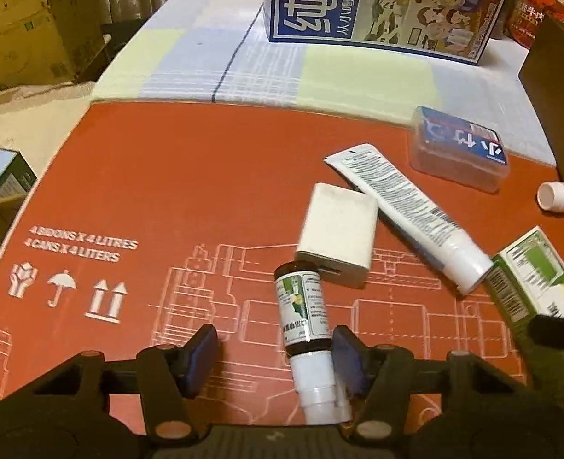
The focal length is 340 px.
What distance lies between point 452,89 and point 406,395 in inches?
14.13

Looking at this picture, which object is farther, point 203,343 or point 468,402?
point 203,343

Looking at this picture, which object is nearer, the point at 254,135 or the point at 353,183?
the point at 353,183

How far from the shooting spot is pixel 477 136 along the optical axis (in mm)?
241

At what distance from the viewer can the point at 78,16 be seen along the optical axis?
76.4cm

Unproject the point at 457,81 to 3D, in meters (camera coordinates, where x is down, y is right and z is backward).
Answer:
(-0.174, 0.204, -0.336)

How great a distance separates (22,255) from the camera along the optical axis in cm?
19.0

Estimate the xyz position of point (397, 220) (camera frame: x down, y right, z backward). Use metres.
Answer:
(-0.006, 0.073, -0.208)

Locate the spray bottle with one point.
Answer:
[303,324]

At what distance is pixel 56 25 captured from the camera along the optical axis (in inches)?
26.58

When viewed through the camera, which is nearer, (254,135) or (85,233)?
(85,233)

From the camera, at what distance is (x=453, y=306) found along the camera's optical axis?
0.629ft

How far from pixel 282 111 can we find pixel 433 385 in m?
0.245

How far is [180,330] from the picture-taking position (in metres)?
0.175

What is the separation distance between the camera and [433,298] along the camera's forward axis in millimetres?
194

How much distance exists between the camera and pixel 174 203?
0.728ft

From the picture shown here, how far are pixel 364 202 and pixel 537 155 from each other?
24.5cm

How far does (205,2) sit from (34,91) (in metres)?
0.694
